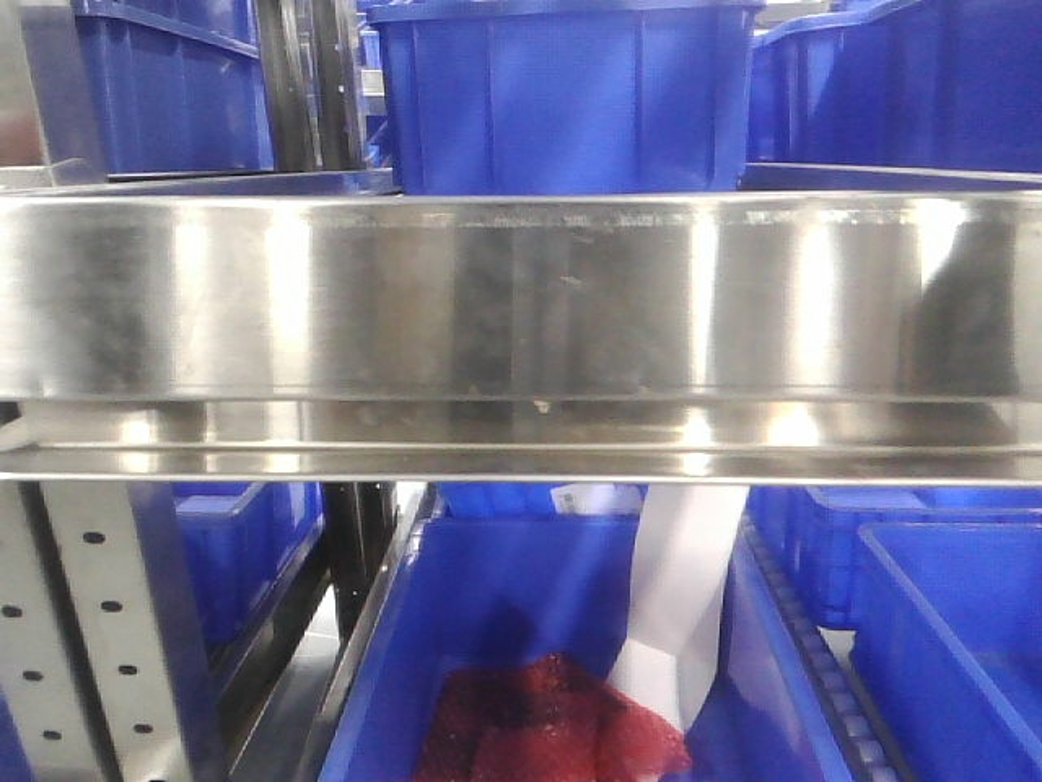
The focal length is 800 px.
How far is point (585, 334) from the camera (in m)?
0.273
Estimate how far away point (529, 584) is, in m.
0.907
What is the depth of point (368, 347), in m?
0.277
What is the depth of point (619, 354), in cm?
27.4
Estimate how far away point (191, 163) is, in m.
0.876
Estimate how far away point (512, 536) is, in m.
0.894
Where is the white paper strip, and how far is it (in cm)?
(691, 530), 84.7 cm
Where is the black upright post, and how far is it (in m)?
(310, 56), 0.989 m
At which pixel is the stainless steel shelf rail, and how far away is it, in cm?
(665, 336), 27.2 cm
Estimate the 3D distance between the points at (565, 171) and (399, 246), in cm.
51.5
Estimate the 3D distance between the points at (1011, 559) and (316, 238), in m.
0.916
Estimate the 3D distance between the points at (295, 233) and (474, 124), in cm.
52.1
